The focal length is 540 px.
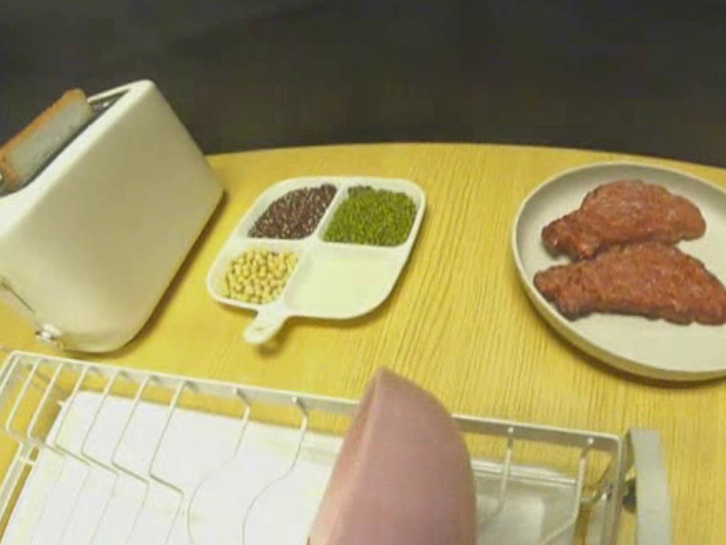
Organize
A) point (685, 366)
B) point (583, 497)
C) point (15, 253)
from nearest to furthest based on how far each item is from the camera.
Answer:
point (583, 497) → point (685, 366) → point (15, 253)

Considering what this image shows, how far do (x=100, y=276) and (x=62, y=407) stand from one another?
121 millimetres

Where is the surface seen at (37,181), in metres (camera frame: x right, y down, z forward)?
(-0.231, -0.090, 0.344)

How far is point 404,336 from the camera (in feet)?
1.17

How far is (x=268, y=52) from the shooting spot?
1.681ft

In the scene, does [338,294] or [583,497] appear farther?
[338,294]

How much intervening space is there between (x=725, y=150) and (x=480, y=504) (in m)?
0.44

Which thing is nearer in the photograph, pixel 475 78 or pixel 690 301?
pixel 690 301

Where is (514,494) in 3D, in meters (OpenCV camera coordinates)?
(0.078, 0.124, 0.245)

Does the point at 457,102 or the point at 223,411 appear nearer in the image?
the point at 223,411

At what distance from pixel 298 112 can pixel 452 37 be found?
0.19 metres

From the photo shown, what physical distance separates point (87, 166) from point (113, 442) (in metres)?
0.23

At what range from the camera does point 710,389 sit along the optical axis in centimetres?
27.2

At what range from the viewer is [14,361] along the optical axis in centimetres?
33.5

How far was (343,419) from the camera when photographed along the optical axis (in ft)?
0.99

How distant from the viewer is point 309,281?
40.6 cm

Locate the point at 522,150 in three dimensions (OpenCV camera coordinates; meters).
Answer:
(0.149, -0.139, 0.496)

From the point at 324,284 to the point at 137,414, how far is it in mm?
172

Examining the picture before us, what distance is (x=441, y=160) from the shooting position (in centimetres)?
50.9

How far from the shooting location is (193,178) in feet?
1.59

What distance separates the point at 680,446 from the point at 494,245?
0.21m

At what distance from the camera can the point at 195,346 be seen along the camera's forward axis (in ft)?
1.30

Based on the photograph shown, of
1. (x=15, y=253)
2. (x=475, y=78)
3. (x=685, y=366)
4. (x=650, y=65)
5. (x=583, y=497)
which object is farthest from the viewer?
(x=475, y=78)
